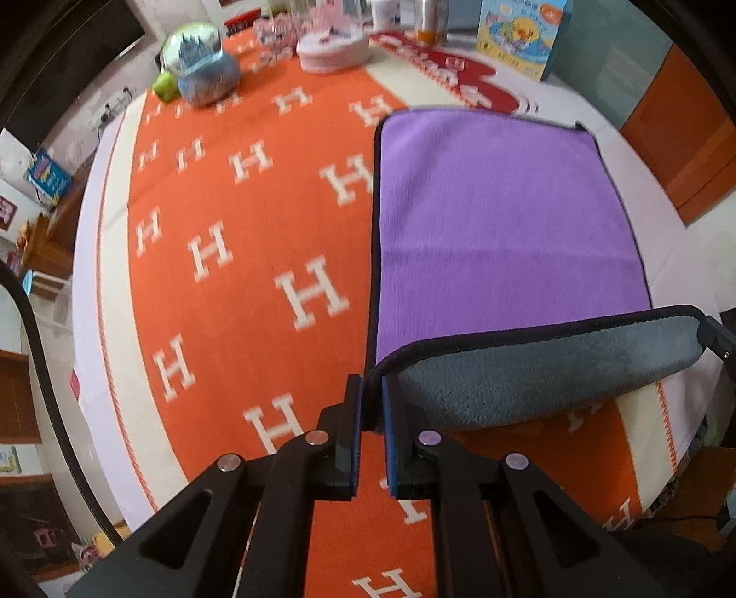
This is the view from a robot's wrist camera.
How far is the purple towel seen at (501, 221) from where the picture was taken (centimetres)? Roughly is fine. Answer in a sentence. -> The distance between the camera and the purple towel seen at (501, 221) comes out to 21 cm.
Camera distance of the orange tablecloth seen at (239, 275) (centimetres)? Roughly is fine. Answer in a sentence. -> The estimated depth of the orange tablecloth seen at (239, 275) from the camera is 22 cm.
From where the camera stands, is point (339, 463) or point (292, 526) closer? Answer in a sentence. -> Between point (339, 463) and point (292, 526), the one that comes first in depth is point (292, 526).
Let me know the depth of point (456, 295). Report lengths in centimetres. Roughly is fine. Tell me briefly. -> Point (456, 295) is at a depth of 20 cm.
